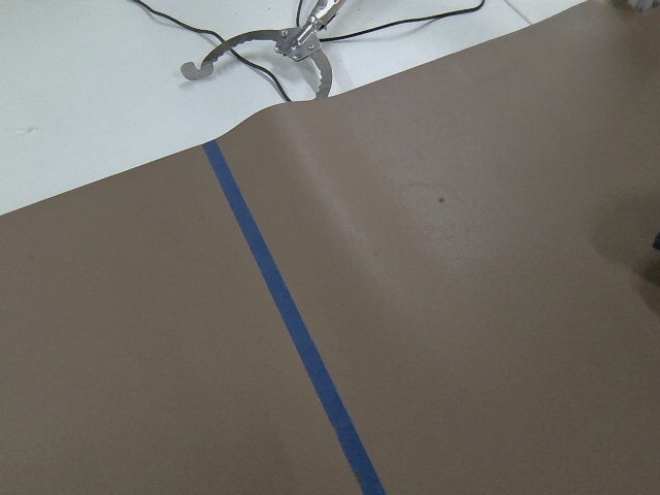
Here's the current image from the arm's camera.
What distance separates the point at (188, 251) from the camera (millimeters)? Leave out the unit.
297
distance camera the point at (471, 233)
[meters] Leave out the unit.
0.300
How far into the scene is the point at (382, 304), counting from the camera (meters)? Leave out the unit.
0.278
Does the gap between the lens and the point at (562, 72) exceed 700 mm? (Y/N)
N
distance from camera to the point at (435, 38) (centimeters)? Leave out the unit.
55.3
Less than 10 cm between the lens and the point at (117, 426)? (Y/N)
N
